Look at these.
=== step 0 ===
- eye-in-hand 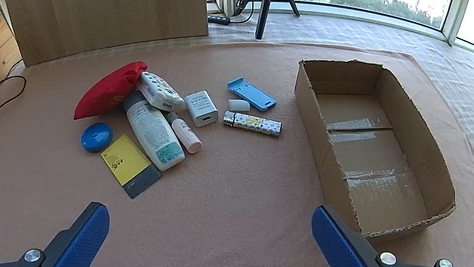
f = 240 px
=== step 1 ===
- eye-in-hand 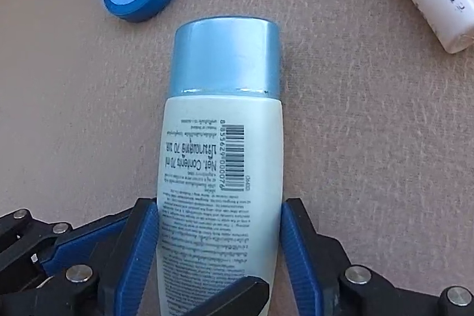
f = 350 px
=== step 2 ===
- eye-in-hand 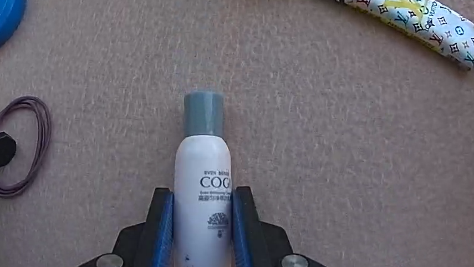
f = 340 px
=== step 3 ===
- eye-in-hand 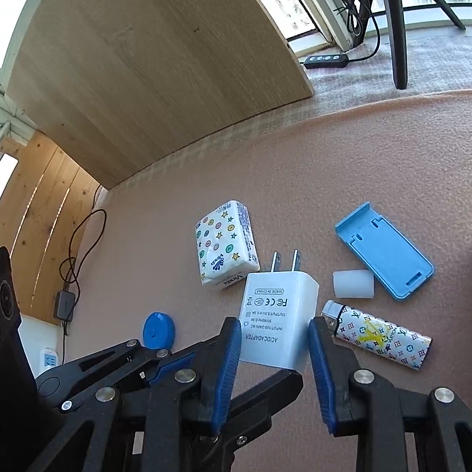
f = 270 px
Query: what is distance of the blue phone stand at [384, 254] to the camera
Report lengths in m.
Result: 0.182
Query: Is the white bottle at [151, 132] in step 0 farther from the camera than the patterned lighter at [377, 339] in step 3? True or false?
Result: true
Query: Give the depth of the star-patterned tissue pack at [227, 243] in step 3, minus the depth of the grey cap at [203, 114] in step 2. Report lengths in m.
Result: 0.113
